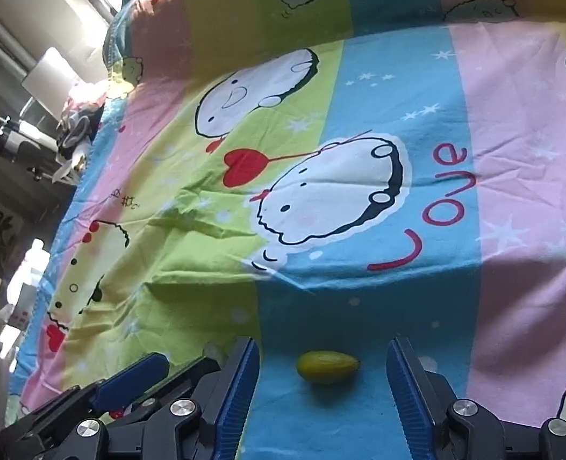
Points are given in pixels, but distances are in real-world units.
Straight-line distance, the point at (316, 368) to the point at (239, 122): 24.1 cm.
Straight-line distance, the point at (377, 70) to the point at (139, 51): 42.4 cm.
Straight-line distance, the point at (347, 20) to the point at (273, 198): 30.3 cm.
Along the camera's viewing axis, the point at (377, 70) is 28.7 cm out.
